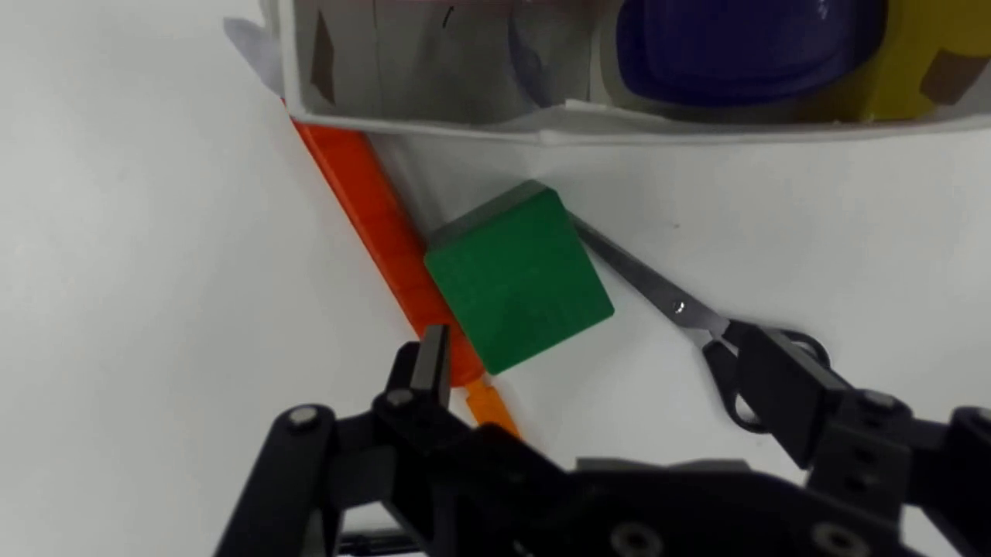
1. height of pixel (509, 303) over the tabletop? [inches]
Its height is 1.9 inches.
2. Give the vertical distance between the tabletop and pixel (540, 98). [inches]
It's 0.0 inches up.
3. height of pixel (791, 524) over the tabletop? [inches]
Its height is 6.3 inches.
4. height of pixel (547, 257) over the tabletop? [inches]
It's 1.9 inches up.
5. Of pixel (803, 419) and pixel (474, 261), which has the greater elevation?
It's pixel (803, 419).
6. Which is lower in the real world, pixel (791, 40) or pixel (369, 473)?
It's pixel (791, 40).
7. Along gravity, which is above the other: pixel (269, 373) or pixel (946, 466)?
It's pixel (946, 466).
